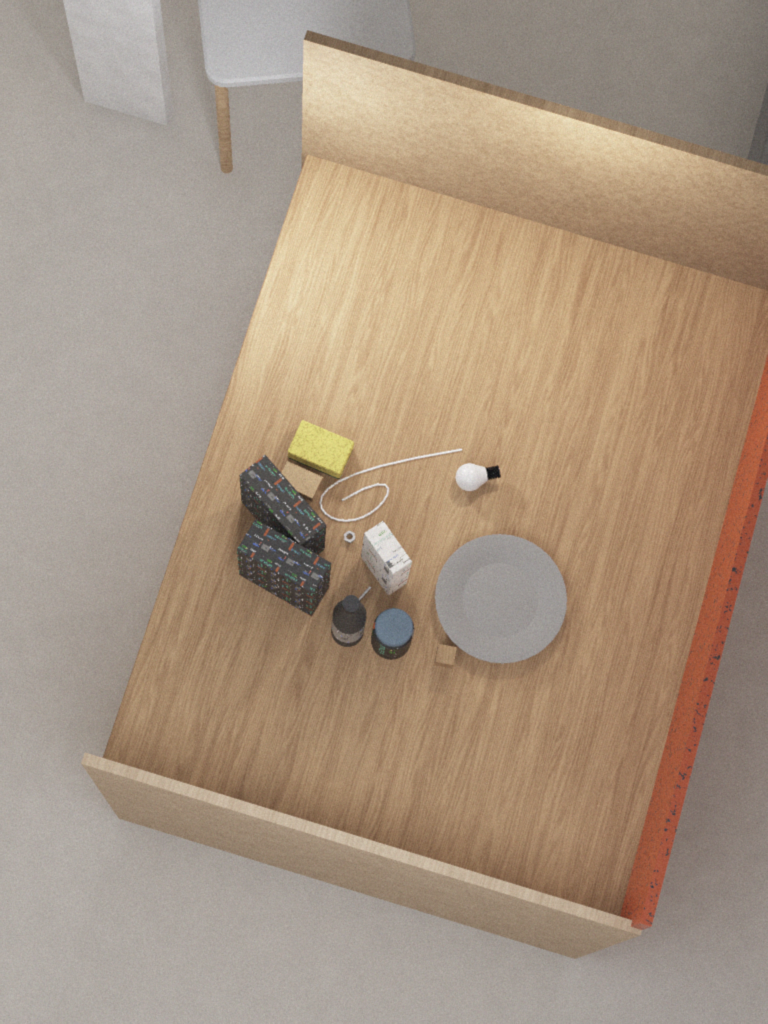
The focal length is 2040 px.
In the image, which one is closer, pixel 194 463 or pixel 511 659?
pixel 511 659

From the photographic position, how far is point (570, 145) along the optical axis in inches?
142.06

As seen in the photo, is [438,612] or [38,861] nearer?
[438,612]

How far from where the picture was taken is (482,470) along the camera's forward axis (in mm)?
3772

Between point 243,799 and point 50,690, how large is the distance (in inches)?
32.84

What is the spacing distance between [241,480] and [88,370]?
39.64 inches

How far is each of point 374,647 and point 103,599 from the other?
35.73 inches

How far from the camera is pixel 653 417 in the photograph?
151.90 inches

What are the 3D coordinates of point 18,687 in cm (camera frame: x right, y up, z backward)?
(-77.4, -37.2, -431.9)

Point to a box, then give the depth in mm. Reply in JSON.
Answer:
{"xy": [385, 558], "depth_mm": 3585}

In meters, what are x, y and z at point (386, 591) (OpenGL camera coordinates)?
(0.005, -0.146, -3.735)

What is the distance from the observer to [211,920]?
13.817ft

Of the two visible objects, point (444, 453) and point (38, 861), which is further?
point (38, 861)

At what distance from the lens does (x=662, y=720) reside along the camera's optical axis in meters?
3.71

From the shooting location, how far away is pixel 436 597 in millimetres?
3728

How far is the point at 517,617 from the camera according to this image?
3.74m

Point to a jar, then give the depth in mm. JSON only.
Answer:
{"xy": [392, 634], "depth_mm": 3600}

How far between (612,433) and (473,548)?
13.90 inches

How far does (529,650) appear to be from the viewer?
3.71 metres
